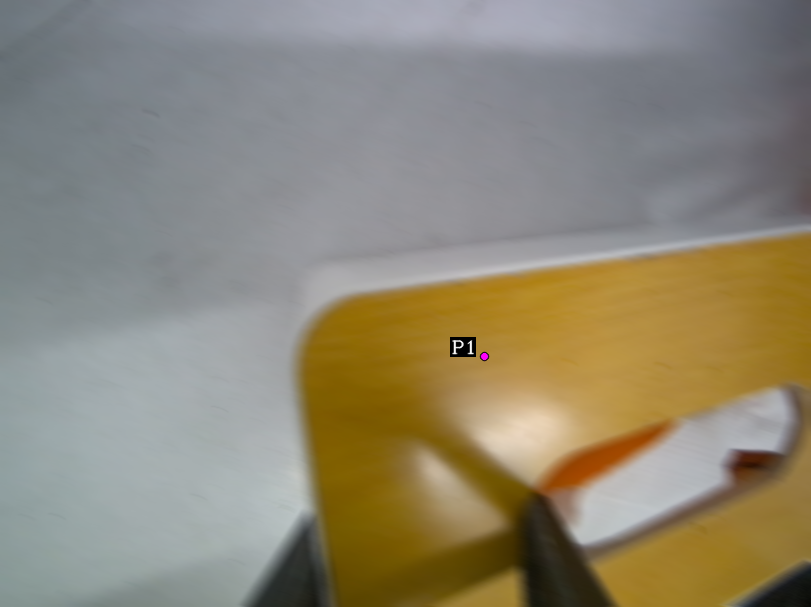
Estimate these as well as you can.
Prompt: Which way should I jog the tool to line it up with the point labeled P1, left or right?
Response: right

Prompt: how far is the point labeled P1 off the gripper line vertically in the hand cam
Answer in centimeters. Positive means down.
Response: -5.0

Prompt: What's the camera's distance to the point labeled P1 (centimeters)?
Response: 7.1

